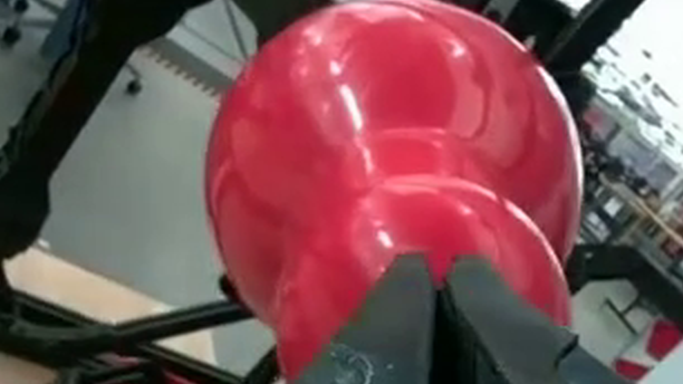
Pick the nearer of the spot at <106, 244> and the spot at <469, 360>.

spot at <469, 360>

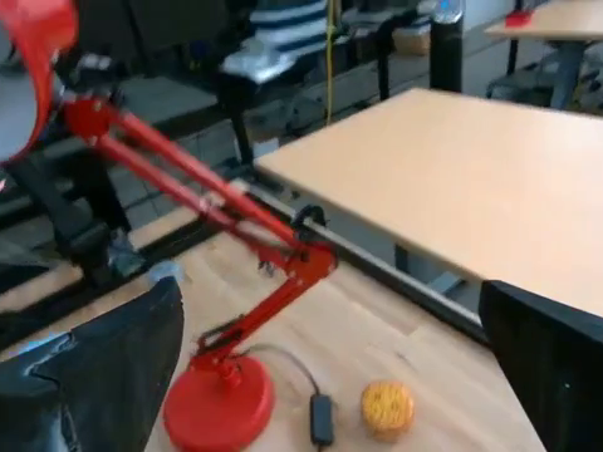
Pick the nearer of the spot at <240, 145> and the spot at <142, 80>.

spot at <142, 80>

